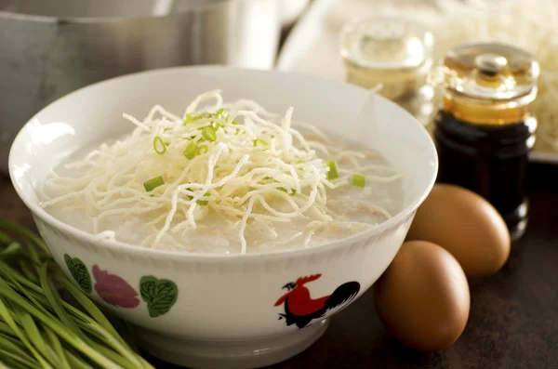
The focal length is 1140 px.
For this image, determine the depth of the rim of bowl at (209, 255). Give it in inches.
=> 18.4 inches
For this image, determine the depth of the glass jar with clear liquid at (391, 60). Give it in inches.
=> 25.9 inches
For this image, determine the depth of the jar lid at (489, 83). Give it in inches.
=> 24.2 inches
For this image, determine the depth of the glass jar with dark sauce at (489, 125). Give it in inches.
=> 24.3 inches
For this image, determine the depth of the brown egg at (423, 296). Give it in inches.
=> 20.9 inches
For this image, determine the depth of point (545, 295). Give it in inches.
=> 23.1 inches
